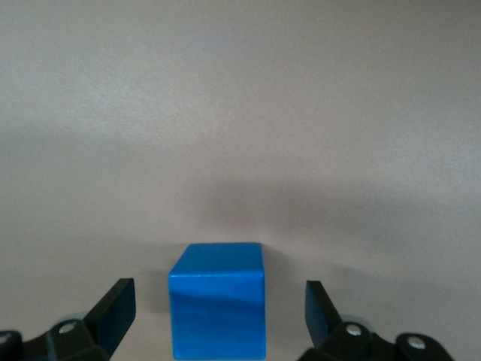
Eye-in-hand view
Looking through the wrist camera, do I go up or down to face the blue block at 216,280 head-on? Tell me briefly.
Up, as the camera sees it.
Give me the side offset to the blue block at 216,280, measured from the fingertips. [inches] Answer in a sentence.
It comes to 0.1 inches to the left.
